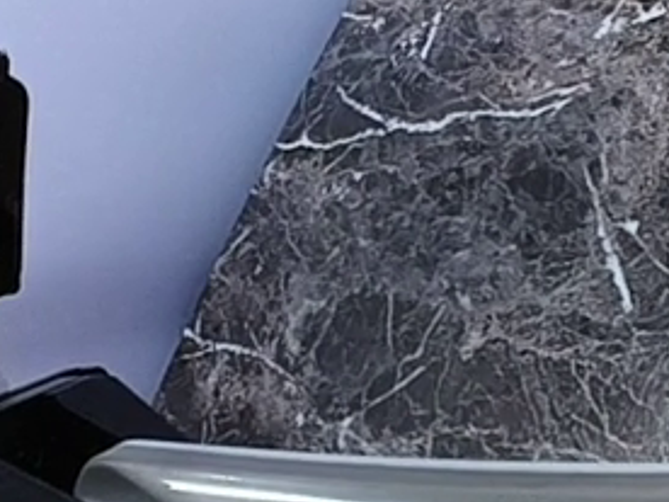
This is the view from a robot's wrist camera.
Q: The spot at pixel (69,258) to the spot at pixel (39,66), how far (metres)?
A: 0.147 m.
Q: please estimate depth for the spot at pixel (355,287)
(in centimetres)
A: 50.0 cm.
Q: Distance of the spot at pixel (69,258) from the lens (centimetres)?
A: 62.7 cm.
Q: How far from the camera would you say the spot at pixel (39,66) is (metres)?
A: 0.587 m.
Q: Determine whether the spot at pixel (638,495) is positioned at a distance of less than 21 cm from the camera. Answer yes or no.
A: Yes.
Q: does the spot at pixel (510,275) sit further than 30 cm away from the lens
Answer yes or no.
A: Yes.
